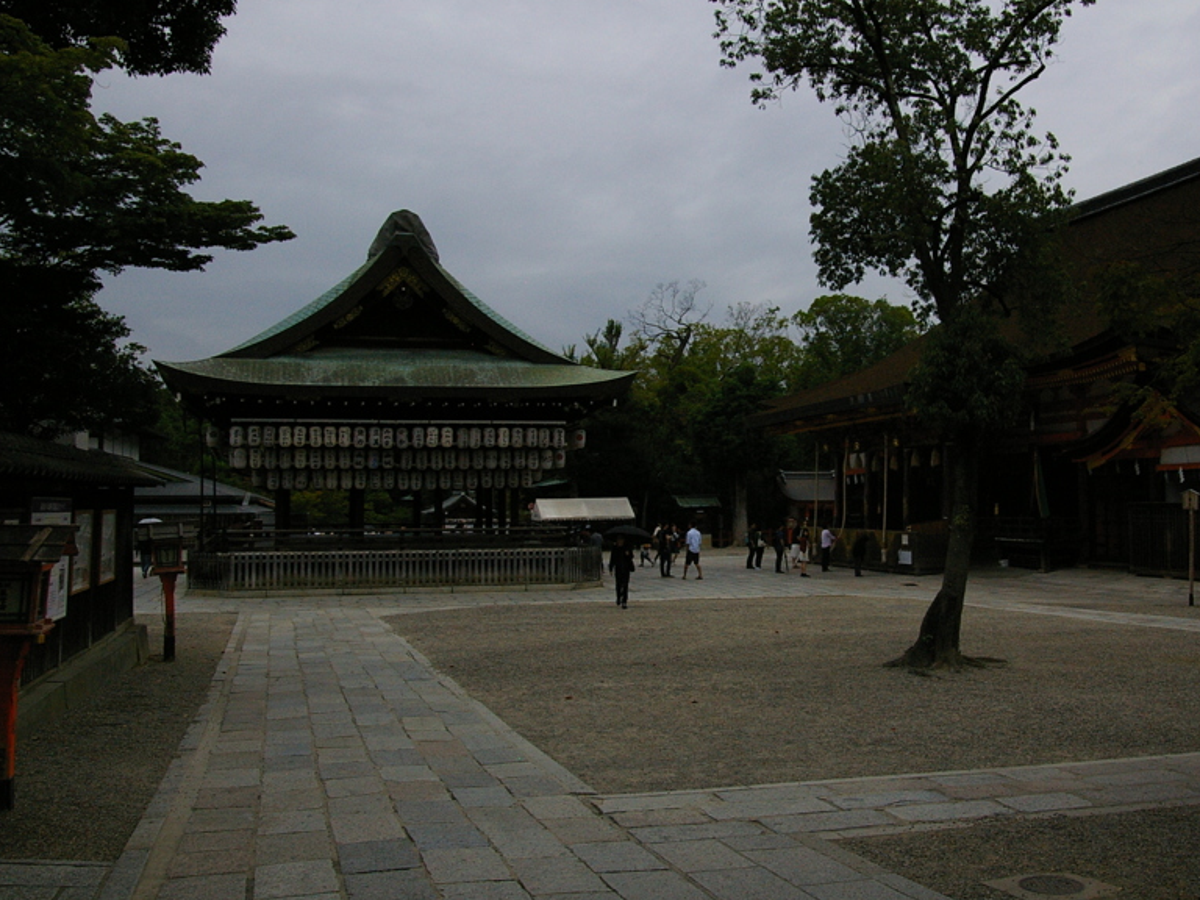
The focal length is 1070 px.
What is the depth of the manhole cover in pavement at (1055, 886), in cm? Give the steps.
Edge pixels: (1018, 885), (1085, 885)
True size ~ 31.8 cm
Apparent size = 1085 - 1018 = 67 px
Distance = focal length * true size / apparent size = 1070 * 31.8 / 67 = 507.9 cm
